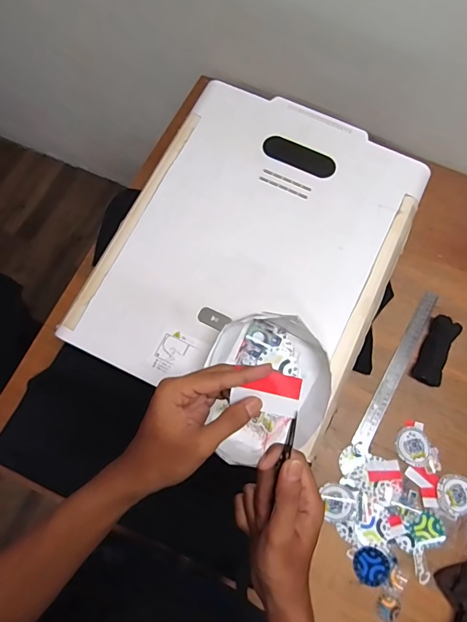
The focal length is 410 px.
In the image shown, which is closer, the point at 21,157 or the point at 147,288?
the point at 147,288

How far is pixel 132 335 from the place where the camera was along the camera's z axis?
0.582m

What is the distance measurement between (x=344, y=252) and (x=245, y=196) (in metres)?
0.179

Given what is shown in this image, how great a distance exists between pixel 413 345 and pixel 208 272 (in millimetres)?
412

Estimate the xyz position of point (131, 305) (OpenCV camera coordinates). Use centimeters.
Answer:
(-15.0, -0.7, 59.7)

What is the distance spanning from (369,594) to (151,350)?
512mm

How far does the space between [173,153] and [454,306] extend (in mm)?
583

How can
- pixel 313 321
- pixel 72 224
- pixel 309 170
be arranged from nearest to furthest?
pixel 313 321 → pixel 309 170 → pixel 72 224

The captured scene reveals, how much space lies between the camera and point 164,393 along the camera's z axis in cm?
35.6

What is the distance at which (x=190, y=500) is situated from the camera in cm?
70.2

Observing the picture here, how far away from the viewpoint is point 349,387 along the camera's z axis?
2.376ft

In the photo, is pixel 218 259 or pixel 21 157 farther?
pixel 21 157

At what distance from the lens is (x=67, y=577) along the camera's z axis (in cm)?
36.0

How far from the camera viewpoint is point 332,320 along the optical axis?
0.587 meters

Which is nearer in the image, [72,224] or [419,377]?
[419,377]

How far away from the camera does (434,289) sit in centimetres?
79.1

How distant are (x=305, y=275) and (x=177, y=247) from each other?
0.198m

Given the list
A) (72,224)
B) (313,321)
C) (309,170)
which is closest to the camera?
(313,321)

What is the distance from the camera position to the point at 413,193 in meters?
0.645

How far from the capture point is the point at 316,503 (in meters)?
0.370

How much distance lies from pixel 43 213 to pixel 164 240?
1327 mm

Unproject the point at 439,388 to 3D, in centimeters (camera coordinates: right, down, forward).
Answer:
(36.9, 13.8, 73.0)

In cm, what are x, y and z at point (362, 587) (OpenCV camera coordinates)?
(20.3, 43.5, 64.2)
